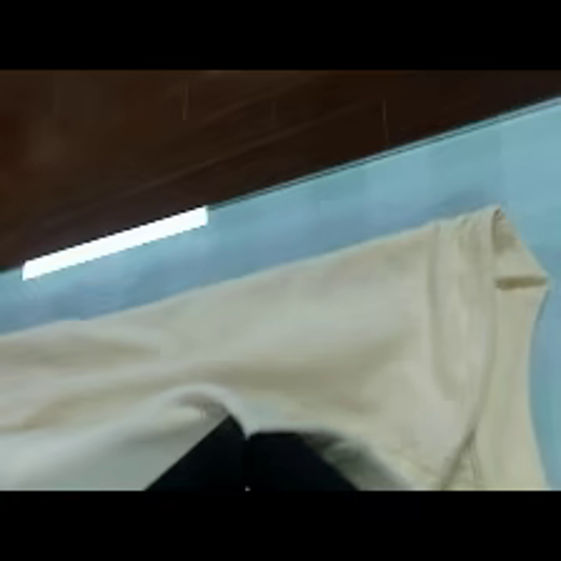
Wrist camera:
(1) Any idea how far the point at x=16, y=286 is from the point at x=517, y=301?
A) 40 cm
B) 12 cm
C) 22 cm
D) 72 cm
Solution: A)
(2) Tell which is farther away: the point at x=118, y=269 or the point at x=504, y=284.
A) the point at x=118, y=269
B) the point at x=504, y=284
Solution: A)
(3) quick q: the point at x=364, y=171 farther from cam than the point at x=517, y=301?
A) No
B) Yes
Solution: B)
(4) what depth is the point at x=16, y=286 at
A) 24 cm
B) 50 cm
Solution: B)
